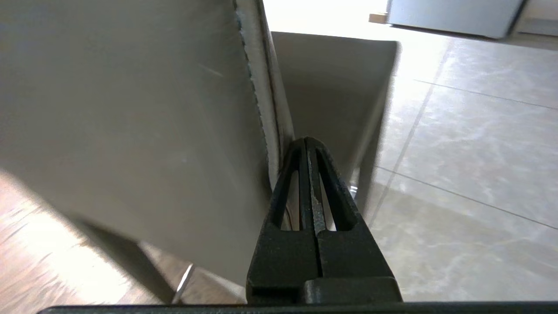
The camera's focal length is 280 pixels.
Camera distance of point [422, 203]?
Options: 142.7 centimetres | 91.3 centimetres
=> 91.3 centimetres
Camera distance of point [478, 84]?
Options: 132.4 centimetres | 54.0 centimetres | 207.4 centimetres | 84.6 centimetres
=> 132.4 centimetres
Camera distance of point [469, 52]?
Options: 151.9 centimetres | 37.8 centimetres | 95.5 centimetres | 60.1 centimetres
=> 151.9 centimetres
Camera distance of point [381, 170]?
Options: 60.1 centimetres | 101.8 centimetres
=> 101.8 centimetres
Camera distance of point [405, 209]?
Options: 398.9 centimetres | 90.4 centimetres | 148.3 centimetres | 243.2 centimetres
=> 90.4 centimetres
